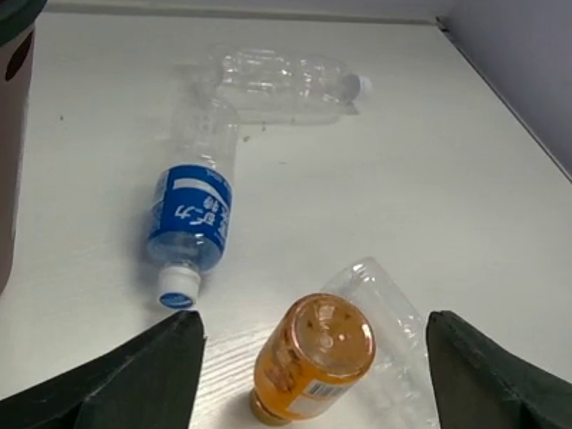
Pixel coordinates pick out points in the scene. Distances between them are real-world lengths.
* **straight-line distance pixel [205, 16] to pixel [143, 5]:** 2.9 in
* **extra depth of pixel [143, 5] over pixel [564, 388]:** 24.7 in
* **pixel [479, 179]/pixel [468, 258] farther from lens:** Pixel [479, 179]
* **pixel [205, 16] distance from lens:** 28.9 in
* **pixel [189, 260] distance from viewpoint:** 17.3 in
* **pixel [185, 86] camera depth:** 24.8 in
